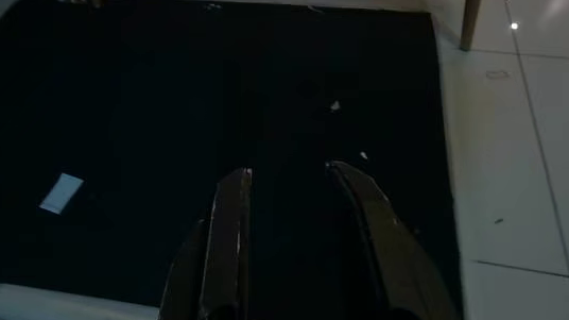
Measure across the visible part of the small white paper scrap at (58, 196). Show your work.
Real size ≈ 8.1 cm
Endpoints: (49, 211), (72, 177)
Size in pixels = √((72 − 49)² + (211 − 177)²) = 41 px
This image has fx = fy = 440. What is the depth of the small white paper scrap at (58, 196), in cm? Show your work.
Distance = focal length × real size ÷ size in pixels = 440 × 8.1 ÷ 41 = 86.9 cm
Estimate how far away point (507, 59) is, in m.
1.04
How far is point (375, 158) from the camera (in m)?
0.89
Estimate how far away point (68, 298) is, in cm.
77.2
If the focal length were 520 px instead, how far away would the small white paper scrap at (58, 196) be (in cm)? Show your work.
Distance = focal length × real size ÷ size in pixels = 520 × 8.1 ÷ 41 = 102.7 cm
